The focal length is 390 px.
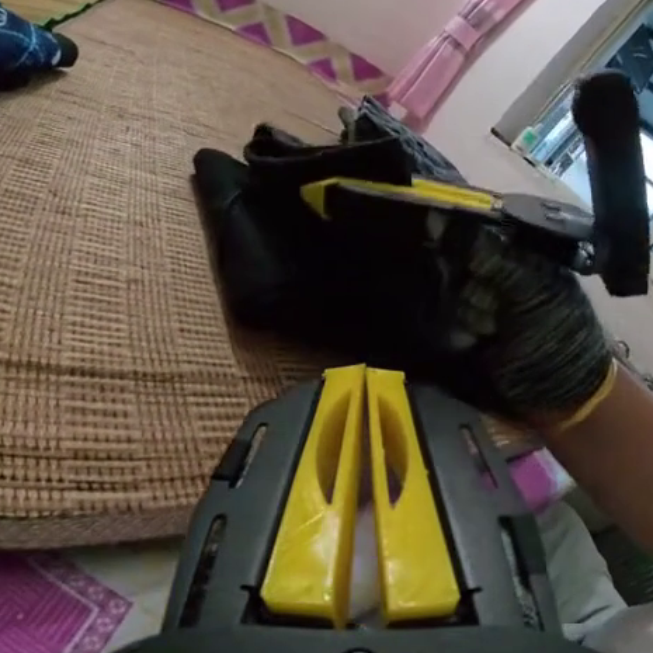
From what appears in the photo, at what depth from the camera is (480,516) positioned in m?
0.069

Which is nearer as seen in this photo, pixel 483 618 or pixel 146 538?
pixel 483 618

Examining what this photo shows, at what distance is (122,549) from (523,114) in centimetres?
197.6

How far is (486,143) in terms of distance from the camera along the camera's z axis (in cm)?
156.8

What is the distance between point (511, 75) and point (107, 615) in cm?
208.0

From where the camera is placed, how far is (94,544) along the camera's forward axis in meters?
0.140

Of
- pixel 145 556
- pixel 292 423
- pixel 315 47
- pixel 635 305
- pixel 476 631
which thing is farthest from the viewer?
pixel 315 47

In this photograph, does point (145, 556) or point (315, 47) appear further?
point (315, 47)

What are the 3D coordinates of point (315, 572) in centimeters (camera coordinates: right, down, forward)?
(-0.3, 4.4, 6.2)

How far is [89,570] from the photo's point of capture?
0.435 feet

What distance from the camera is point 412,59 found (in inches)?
68.89

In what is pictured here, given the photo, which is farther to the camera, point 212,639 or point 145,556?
point 145,556

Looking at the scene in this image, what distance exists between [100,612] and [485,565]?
0.519 feet

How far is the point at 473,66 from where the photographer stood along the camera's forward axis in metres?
1.648

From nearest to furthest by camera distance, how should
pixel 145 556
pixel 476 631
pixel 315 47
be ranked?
1. pixel 476 631
2. pixel 145 556
3. pixel 315 47

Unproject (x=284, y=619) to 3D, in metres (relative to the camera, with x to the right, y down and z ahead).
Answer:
(-0.009, 0.051, 0.057)

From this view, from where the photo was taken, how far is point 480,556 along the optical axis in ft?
0.199

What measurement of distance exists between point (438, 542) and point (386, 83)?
2.382 metres

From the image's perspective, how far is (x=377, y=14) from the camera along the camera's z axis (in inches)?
64.68

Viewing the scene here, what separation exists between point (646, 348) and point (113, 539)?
55.32 inches

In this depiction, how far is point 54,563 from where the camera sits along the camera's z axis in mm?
126

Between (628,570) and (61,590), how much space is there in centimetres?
142.7

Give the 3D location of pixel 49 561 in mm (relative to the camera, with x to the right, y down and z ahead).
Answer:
(-121, 93, 126)
